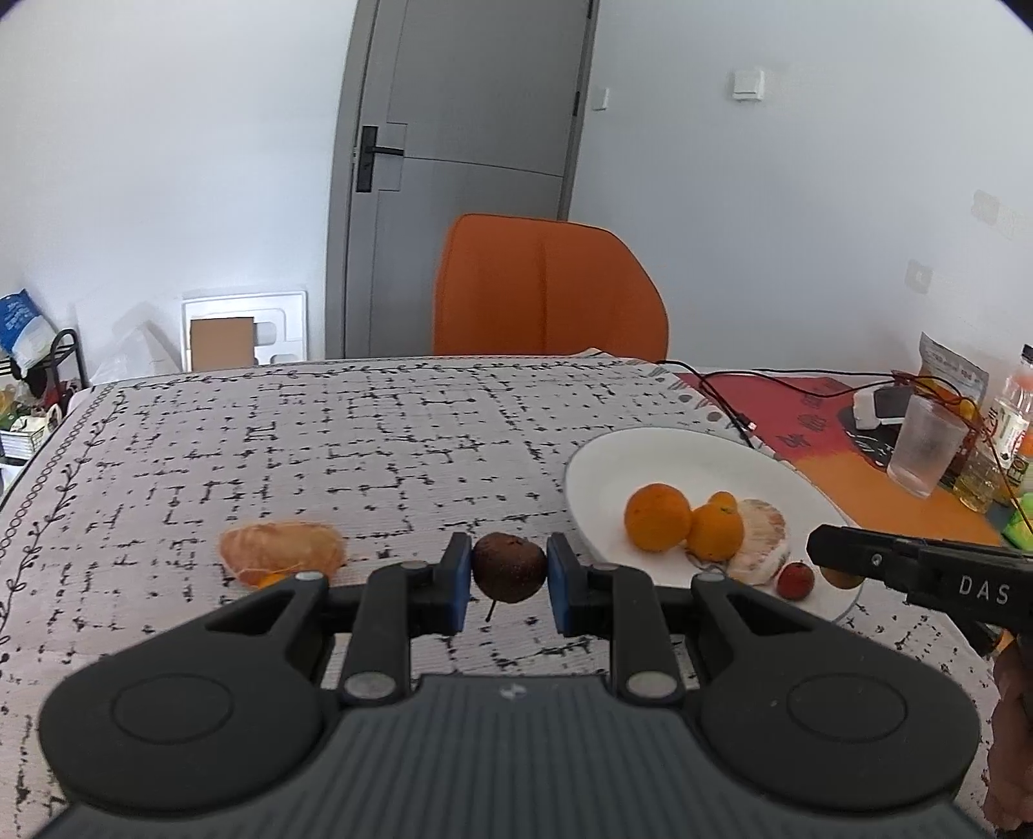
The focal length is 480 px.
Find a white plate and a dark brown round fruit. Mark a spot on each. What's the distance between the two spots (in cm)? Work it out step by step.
White plate: at (678, 452), depth ≈ 35.3 cm
Dark brown round fruit: at (509, 567), depth ≈ 12.9 cm
Difference in the image plane ≈ 12.9 cm
Depth difference = 35.3 - 12.9 = 22.4 cm
Total distance = √(difference in the image plane² + depth difference²) = √(12.9² + 22.4²) = 25.8 cm
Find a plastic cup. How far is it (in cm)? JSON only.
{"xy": [924, 445], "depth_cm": 40.0}
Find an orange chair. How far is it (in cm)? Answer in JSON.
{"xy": [548, 290], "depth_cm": 84.9}
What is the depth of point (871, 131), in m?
0.602
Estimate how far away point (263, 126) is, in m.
1.181
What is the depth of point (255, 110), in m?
1.141
